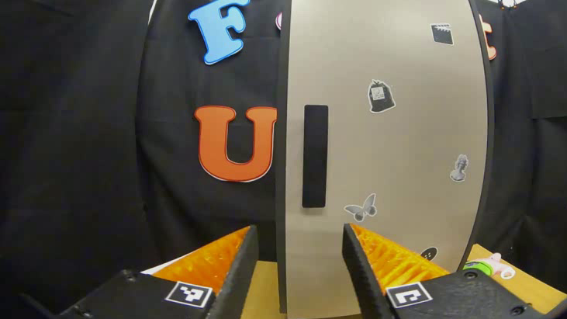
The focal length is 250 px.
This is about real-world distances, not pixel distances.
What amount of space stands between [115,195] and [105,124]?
0.28 meters

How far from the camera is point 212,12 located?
788 millimetres

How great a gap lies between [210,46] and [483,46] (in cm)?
85.7

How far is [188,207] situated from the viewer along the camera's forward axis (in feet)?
2.77

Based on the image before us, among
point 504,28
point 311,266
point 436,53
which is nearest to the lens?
point 436,53

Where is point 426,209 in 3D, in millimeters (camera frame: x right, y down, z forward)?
(220, 98, 338)

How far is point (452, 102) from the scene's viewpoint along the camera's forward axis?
12.25 inches

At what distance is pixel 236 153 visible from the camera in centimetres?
81.5

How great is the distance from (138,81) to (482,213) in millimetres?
1134

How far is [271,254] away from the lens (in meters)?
0.83

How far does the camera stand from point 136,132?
83.5 centimetres

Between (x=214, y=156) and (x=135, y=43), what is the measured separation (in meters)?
0.58

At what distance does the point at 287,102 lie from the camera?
0.34 meters

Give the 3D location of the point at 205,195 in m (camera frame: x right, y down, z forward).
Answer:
(-0.273, 0.148, 0.836)

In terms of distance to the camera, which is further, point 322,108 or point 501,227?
point 501,227

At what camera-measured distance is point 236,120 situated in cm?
81.0

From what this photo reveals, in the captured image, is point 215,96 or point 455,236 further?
point 215,96

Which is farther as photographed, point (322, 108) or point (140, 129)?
point (140, 129)

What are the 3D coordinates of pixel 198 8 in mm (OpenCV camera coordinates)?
(-372, -671, 793)

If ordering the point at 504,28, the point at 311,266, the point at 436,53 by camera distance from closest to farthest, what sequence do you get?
the point at 436,53
the point at 311,266
the point at 504,28

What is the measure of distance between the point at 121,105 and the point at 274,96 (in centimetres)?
56.4

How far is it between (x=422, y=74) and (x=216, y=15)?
0.83 metres

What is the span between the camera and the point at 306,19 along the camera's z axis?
321mm
